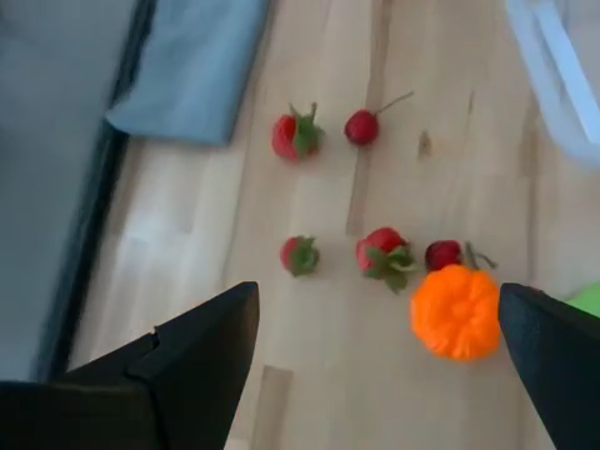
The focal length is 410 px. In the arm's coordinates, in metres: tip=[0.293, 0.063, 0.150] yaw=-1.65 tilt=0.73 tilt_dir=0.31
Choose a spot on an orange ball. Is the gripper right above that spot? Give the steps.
Orange ball: at (455, 310)
Going straight down, the gripper lands at: (433, 328)
Offset right in the picture: about 0.012 m
Offset up in the picture: about 0.009 m
Picture right, in the arm's axes = (cos(yaw), sin(yaw)) = (cos(-1.65), sin(-1.65)) = (-0.079, -0.997)
Picture up, in the arm's axes = (-sin(yaw), cos(yaw)) = (0.997, -0.079)
Move = offset right * picture right + offset up * picture up = 0.012 * (-0.079, -0.997) + 0.009 * (0.997, -0.079) = (0.008, -0.013) m
Target = tip + move = (0.293, 0.063) + (0.008, -0.013) = (0.301, 0.050) m
Distance to move = sqrt(0.008^2 + (-0.013)^2) = 0.015 m
Lined up (within 0.02 m)? 0.015 < 0.02, so yes
